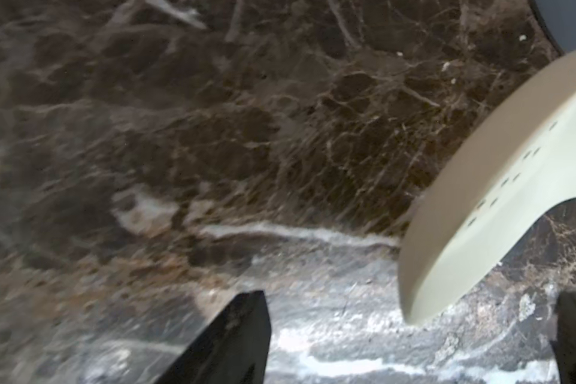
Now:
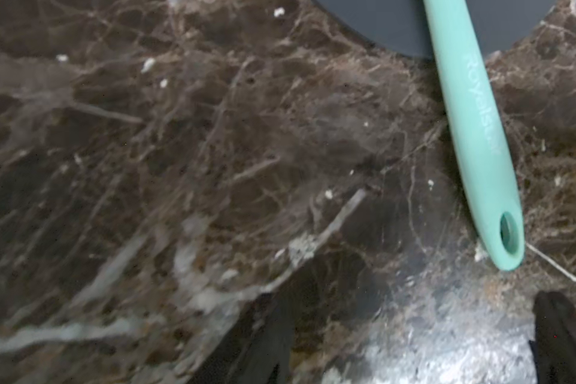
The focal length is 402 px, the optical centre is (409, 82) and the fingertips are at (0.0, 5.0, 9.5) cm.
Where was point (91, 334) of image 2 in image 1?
[403, 245]
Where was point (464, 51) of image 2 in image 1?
out of view
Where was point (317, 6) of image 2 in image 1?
[546, 37]
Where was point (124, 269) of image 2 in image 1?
[423, 206]
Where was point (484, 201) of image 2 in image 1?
out of view
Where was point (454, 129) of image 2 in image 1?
out of view
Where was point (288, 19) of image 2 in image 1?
[527, 44]
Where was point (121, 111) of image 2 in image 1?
[429, 97]
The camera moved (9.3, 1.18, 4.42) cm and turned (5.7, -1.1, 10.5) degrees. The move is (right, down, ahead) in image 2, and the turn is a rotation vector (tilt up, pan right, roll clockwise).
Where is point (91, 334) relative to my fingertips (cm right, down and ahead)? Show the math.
In image 1: (403, 245)
Lens distortion: small
With the camera's turn undone = (403, 245) rotated by (-5.7, 1.1, -10.5) degrees = (446, 291)
Parallax in x = 446 - 91 = 355 px
Pixels from centre = 446 - 409 = 37 px
Depth = (focal length * move right - pixels from centre * move ahead) / parallax = (402 * 9.3 - 37 * 4.42) / 355 = (3738.6 - 163.54) / 355 = 3575.06 / 355 = 10.1 cm
Right of the camera ~ -8.0 cm
Down from the camera ~ 5.9 cm
From the fingertips = (right, down, depth) - fingertips = (-8.0, 5.9, 10.1) - (0.0, 5.0, 9.5) = (-8.0, 0.9, 0.6) cm
Would closing now pinch that exact spot? no
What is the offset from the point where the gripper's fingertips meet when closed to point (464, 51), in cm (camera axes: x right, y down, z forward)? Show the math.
In image 1: out of view, so can't triangulate
Estimated depth ~ 13.6 cm
Right of the camera = (x - centre x) * depth / focal length = (464 - 409) * 13.6 / 402 = 1.9 cm
Down from the camera = (y - centre y) * depth / focal length = (51 - 82) * 13.6 / 402 = -1.0 cm
From the fingertips = (right, down, depth) - fingertips = (1.9, -1.0, 13.6) - (0.0, 5.0, 9.5) = (1.9, -6.0, 4.1) cm
Would closing now pinch that exact spot? no
